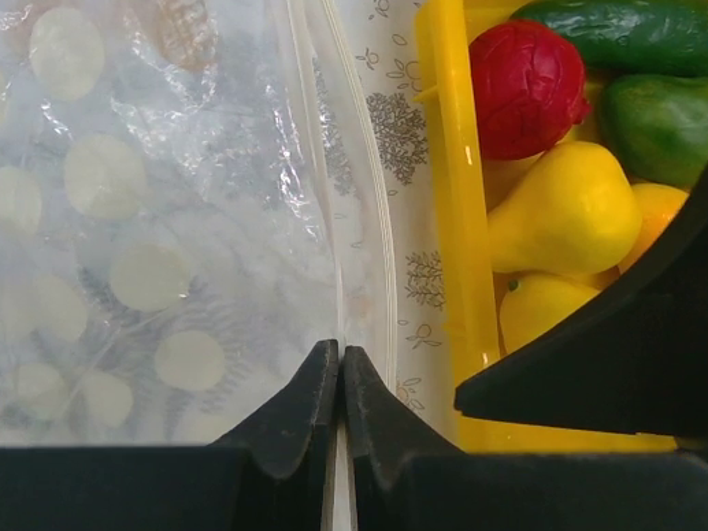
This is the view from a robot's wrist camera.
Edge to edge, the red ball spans 52 millimetres.
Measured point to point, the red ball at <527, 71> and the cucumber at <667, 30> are 107 millimetres apart.
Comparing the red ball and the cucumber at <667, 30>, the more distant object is the cucumber.
